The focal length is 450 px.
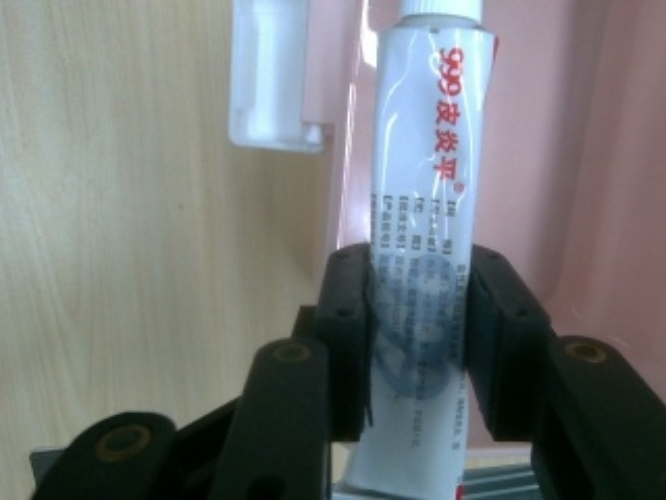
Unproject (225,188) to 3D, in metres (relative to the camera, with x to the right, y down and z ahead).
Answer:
(-0.056, -0.032, 0.244)

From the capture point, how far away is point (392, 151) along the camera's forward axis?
0.079m

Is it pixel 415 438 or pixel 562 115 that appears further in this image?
pixel 562 115

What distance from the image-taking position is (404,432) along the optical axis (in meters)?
0.089

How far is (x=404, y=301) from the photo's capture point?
85 millimetres

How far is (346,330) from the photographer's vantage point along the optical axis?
2.87 inches

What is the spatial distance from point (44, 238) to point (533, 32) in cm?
27.9

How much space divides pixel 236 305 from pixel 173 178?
0.076 metres

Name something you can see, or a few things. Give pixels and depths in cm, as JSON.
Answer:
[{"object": "white ointment tube", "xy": [421, 240], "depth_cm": 8.2}]

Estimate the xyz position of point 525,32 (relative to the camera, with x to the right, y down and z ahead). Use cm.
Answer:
(10.5, -11.8, 23.6)

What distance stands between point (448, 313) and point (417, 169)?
0.028 meters

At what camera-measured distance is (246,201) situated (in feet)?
0.809

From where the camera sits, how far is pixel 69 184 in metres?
0.236

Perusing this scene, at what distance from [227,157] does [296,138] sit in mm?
118

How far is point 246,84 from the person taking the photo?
5.26 inches

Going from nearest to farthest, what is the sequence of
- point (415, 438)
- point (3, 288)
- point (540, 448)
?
point (540, 448), point (415, 438), point (3, 288)

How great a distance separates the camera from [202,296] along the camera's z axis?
0.257 metres

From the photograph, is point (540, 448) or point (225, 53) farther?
point (225, 53)
